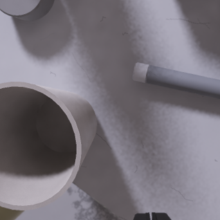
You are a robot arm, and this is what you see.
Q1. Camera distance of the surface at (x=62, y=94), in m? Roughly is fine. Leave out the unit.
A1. 0.24

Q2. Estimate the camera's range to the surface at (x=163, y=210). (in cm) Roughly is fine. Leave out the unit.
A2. 30

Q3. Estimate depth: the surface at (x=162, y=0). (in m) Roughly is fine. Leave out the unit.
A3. 0.28

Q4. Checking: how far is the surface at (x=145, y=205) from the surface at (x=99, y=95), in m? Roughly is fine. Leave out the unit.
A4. 0.10

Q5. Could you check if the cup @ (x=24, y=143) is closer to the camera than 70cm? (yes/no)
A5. Yes.

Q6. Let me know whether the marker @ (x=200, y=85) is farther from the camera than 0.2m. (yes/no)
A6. Yes.

